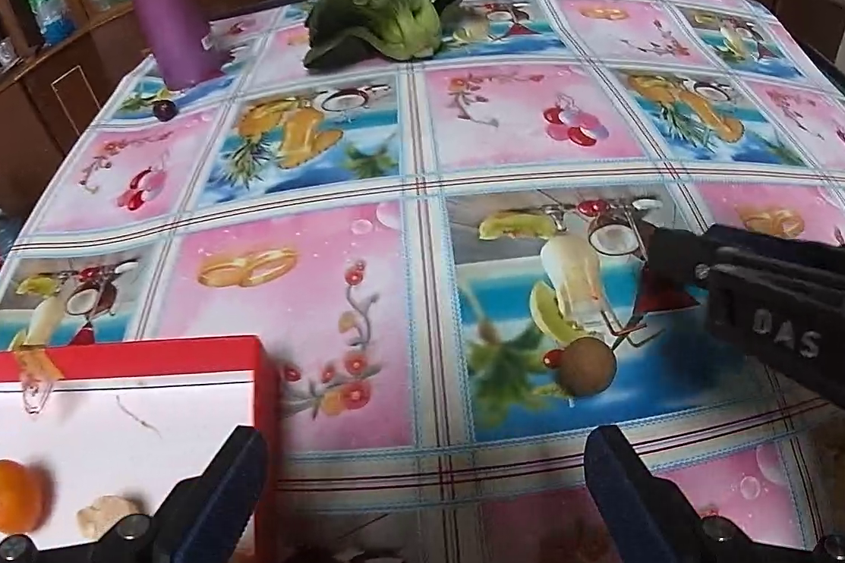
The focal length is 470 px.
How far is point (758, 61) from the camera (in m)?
0.339
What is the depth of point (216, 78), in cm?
36.4
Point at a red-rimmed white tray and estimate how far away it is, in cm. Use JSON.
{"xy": [135, 417], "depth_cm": 16.8}
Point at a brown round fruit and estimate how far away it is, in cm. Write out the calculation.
Location: (587, 369)
Edge pixels: (586, 337), (586, 396)
Size in the image = 396 - 337 = 59 px
Real size ≈ 2.1 cm
Distance = focal length × real size / size in the image = 470 × 2.1 / 59 = 16.7 cm
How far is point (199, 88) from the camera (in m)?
0.357
